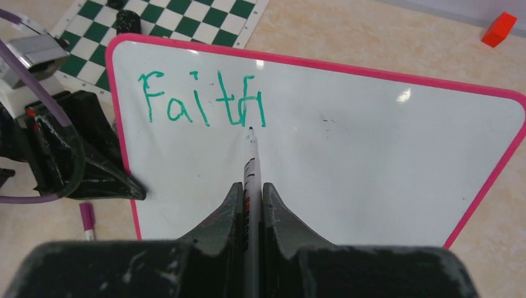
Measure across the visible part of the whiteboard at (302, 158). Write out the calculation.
Actual size: about 34.4 cm
Edge pixels: (119, 134), (490, 184)
Size in the image = sqrt((490 - 119)^2 + (184 - 134)^2) = 374 px
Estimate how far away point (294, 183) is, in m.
0.26
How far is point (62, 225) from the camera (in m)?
0.39
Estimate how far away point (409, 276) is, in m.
0.03
